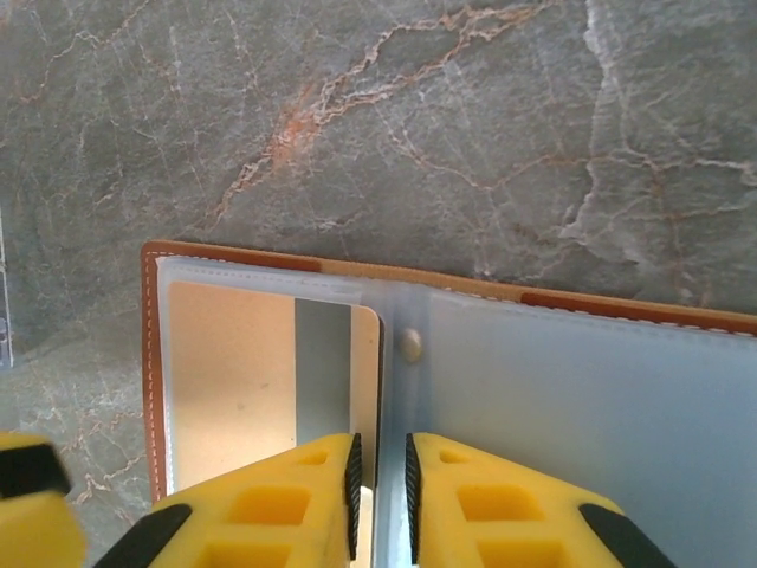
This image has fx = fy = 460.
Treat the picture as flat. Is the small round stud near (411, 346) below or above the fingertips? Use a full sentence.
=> The small round stud near (411, 346) appears above the fingertips in the picture.
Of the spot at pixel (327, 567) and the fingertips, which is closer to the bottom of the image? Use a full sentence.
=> The spot at pixel (327, 567) is closer to the bottom edge than the fingertips.
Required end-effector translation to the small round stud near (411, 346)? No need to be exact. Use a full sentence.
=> My fingers reach the small round stud near (411, 346) once I move 0 cm to the right, 2 cm up and 1 cm forward.
